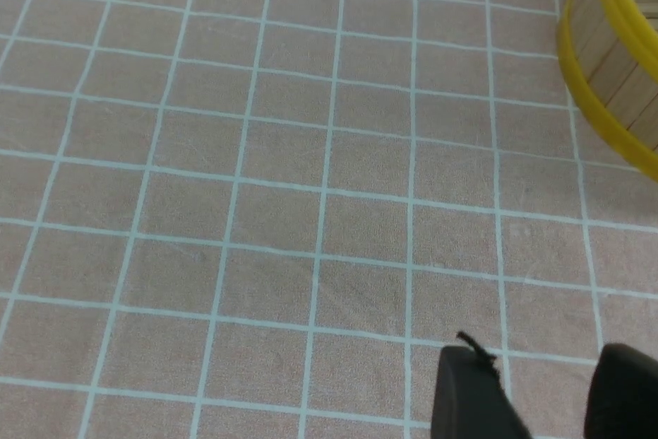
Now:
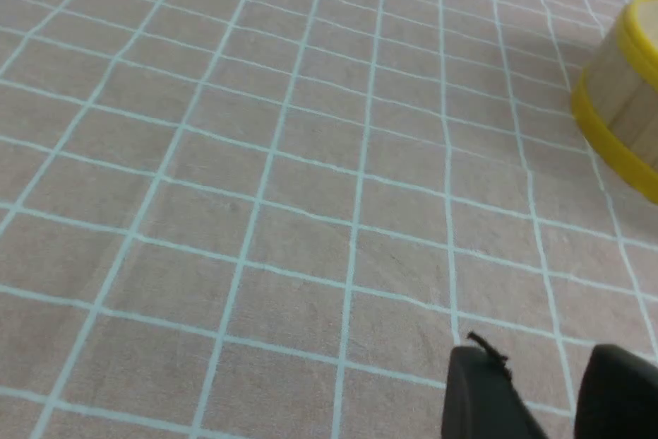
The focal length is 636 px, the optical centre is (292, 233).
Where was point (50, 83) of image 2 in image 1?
[23, 139]
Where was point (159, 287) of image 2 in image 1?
[143, 359]
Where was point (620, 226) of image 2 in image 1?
[588, 205]
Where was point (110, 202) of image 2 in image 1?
[93, 273]
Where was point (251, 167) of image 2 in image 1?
[218, 205]
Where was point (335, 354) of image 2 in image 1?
[297, 403]
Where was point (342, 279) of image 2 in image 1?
[304, 321]
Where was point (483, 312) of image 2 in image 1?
[436, 335]
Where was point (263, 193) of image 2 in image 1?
[230, 234]
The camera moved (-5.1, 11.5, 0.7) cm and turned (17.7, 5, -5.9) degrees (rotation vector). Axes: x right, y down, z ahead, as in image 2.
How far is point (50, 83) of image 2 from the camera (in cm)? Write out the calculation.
Same point in image 1: (23, 139)
Lens distortion: small
With the camera's turn undone = (23, 139) rotated by (-17.7, -5, 5.9) degrees = (-43, 306)
Disparity in y = 306 - 83 = 223 px
Pixels from centre = 306 - 233 = 73 px
Depth = (focal length × move down - pixels from centre × move ahead) / disparity = (636 × 11.5 - 73 × 0.7) / 223 = (7314 - 51.1) / 223 = 7262.9 / 223 = 32.6 cm
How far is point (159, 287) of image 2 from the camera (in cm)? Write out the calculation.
Same point in image 1: (143, 359)
Lens distortion: small
With the camera's turn undone = (143, 359) rotated by (-17.7, -5, 5.9) degrees = (36, 568)
Disparity in y = 568 - 287 = 281 px
Pixels from centre = 568 - 233 = 335 px
Depth = (focal length × move down - pixels from centre × move ahead) / disparity = (636 × 11.5 - 335 × 0.7) / 281 = (7314 - 234.5) / 281 = 7079.5 / 281 = 25.2 cm
